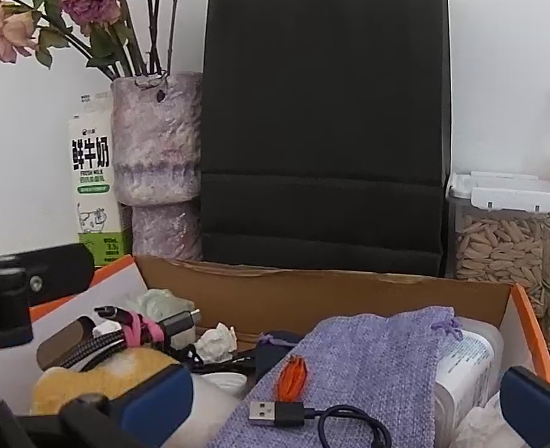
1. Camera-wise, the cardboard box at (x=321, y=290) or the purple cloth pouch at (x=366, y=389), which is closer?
The purple cloth pouch
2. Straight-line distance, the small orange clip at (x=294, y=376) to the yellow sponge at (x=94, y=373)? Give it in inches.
4.5 inches
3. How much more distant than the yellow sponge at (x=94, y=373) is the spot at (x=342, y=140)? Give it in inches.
7.3 inches
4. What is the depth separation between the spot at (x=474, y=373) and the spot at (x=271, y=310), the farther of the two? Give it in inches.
6.2 inches
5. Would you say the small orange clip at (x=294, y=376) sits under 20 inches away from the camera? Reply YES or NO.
YES
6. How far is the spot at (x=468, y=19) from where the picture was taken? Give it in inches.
17.8 inches
